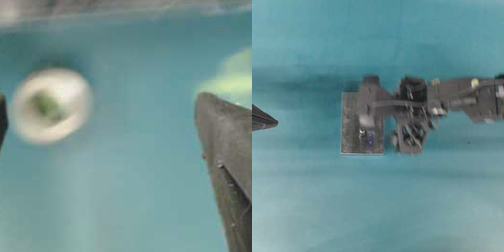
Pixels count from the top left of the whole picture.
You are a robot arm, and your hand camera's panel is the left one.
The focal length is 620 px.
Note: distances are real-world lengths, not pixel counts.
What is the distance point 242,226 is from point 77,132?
113 millimetres

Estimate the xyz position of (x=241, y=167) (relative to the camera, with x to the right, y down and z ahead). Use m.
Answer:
(0.023, 0.008, 0.124)

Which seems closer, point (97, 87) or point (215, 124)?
point (215, 124)

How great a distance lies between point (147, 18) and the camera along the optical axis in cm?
21.8

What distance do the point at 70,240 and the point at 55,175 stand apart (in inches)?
1.13

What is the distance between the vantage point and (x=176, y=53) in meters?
0.223

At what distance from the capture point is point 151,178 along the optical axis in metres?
0.240

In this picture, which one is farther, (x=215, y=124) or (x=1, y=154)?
(x=1, y=154)

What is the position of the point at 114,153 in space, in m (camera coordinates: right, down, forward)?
(-0.004, 0.010, 0.236)

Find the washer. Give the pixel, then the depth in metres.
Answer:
[52,105], 0.226 metres

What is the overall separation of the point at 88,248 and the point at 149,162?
0.044 metres

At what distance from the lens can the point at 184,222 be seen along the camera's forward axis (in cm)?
24.8

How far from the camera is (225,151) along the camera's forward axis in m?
0.134

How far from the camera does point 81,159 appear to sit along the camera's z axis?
23.6cm

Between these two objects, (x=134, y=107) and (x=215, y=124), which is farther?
(x=134, y=107)

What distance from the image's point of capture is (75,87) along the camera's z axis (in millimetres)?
225

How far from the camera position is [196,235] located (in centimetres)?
25.0

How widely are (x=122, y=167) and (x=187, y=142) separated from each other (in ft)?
0.087
